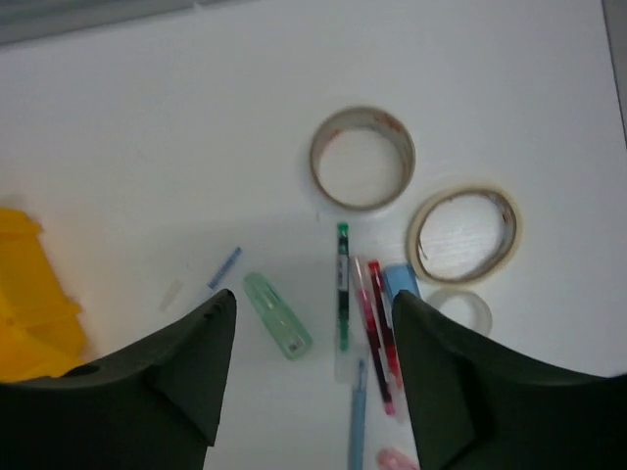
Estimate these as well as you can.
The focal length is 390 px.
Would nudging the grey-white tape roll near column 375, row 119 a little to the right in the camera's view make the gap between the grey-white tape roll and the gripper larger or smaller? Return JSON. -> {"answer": "larger"}
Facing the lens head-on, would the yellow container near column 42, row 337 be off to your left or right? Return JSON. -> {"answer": "right"}
